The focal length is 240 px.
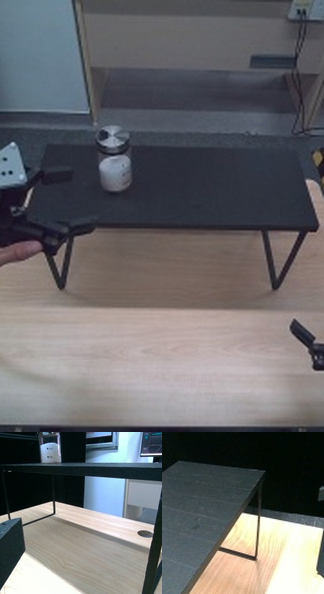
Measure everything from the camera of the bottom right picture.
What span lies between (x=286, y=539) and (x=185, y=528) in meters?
0.381

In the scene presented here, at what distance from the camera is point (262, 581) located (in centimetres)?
58.8

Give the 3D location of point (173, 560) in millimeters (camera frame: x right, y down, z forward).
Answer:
(-100, 69, 334)

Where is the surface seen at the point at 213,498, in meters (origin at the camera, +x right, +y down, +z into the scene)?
(-0.060, -0.029, 0.479)

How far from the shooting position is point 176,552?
348mm

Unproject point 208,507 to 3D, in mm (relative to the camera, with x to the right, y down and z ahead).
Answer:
(-65, -11, 453)

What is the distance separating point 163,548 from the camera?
35.5 centimetres

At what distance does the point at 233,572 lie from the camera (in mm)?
608

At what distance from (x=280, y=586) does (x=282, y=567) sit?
6.6 centimetres

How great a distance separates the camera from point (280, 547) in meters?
0.684

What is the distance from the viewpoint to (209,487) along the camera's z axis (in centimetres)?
52.0

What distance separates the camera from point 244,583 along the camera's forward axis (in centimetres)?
58.2

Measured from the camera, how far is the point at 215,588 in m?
0.568

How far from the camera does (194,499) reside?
18.74 inches

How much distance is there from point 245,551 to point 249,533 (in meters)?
0.079
